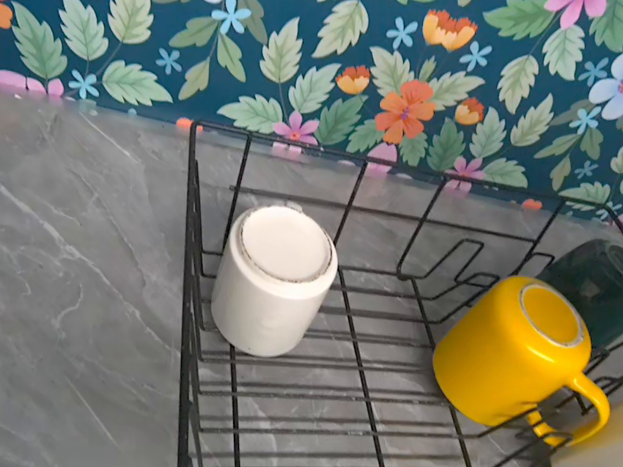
[request] If this photo were cut into a left photo and a right photo, which one, left or right, would the yellow mug at 517,349 mostly fit into?
[reply] right
[request] Suppose the white mug at 278,270 is moved to where the dark green mug at 600,276 now sits. Which way does it go in the image, left or right?
[reply] right
[request] In image terms, which way, left or right, should the gripper shift to go from the white mug at 278,270 over to the yellow mug at 517,349?
[reply] right
